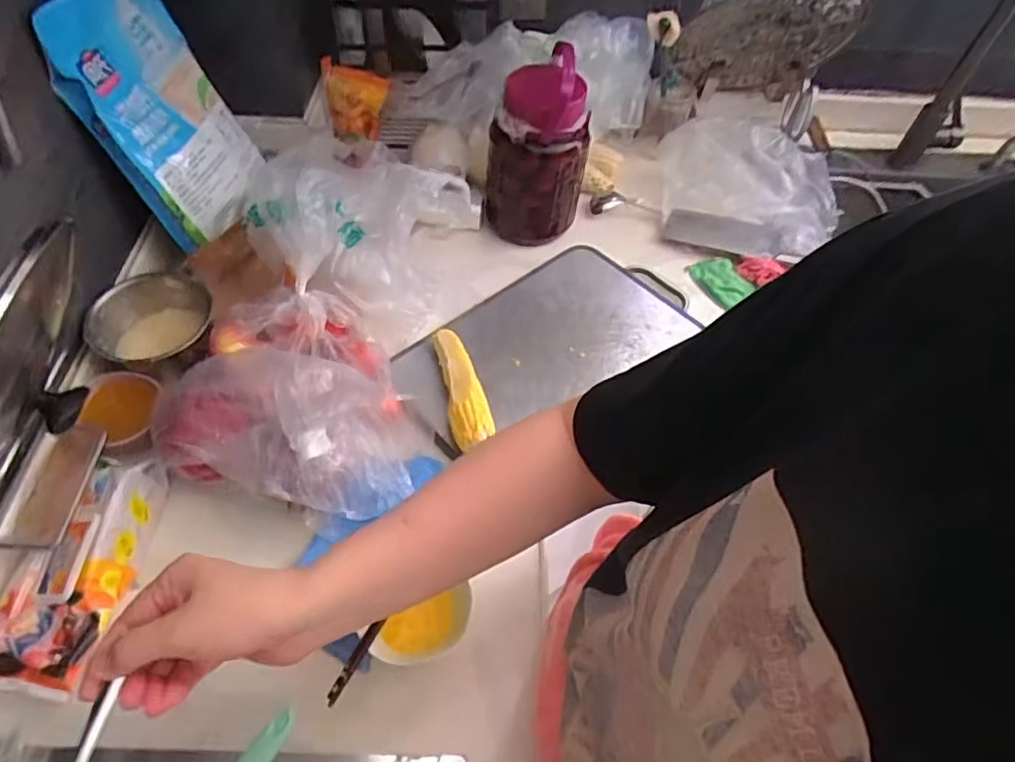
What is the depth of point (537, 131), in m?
0.825
